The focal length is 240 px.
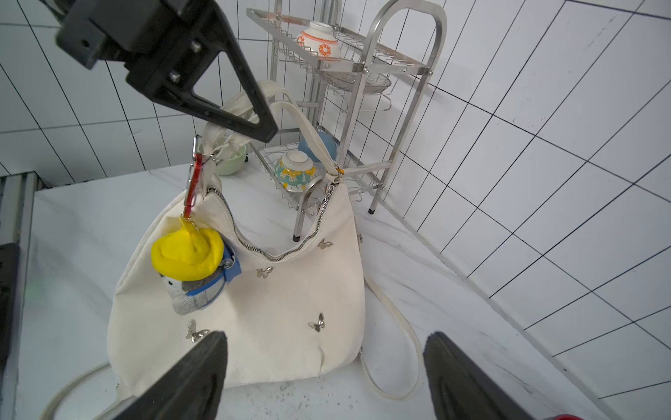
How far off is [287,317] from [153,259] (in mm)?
215

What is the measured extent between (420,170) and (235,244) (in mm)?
497

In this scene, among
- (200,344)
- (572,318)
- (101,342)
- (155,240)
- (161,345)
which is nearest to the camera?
(200,344)

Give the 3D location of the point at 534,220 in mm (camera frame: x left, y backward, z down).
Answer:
(-381, -430, 18)

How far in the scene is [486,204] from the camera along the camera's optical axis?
490mm

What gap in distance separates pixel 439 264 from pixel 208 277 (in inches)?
20.06

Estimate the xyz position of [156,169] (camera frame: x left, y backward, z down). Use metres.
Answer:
(0.441, -0.609, -0.098)

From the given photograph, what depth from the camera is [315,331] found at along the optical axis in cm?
36.0

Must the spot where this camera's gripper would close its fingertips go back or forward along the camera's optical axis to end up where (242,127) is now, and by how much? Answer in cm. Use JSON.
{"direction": "forward", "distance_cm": 7.7}

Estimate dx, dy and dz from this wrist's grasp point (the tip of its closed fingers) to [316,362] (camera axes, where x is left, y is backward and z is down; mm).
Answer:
(15, -246, 155)

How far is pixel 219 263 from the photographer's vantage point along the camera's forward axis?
225 millimetres

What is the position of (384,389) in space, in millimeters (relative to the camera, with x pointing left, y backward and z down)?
(-90, -361, 258)

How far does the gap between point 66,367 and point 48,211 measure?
12.68 inches

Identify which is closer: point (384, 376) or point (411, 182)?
point (384, 376)

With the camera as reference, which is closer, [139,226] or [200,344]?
[200,344]

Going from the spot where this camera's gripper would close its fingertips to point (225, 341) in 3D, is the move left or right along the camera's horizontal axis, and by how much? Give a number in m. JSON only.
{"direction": "left", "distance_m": 0.041}

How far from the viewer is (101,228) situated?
46.3 centimetres

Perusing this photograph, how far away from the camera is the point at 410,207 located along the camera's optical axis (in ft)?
2.11

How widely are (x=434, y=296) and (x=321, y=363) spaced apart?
0.28 meters

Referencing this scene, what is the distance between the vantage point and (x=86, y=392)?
29.9cm

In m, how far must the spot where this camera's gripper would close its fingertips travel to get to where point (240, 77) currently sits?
0.16

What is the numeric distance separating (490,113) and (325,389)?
0.53 m

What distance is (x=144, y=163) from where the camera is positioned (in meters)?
0.64

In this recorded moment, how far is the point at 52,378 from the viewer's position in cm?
30.2

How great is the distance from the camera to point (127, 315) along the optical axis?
0.805ft

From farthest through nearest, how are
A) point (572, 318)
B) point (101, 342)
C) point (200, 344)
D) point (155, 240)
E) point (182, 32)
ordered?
point (572, 318) → point (101, 342) → point (155, 240) → point (182, 32) → point (200, 344)

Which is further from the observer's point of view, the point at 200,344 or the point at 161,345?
the point at 161,345
